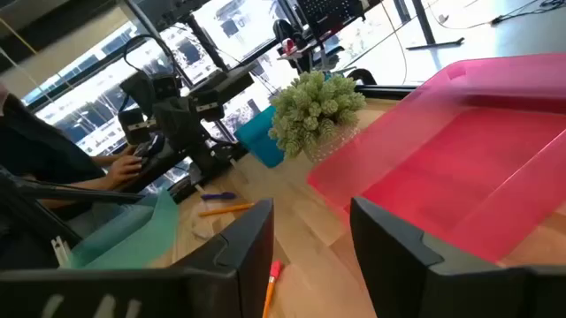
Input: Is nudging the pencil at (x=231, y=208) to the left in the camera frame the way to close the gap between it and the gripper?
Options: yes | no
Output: no
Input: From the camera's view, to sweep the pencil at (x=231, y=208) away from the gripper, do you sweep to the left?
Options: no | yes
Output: yes
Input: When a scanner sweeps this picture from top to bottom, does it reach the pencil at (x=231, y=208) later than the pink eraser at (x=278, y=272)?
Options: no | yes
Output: no
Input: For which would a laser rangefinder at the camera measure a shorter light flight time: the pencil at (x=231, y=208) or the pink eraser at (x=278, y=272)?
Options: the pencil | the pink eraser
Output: the pink eraser
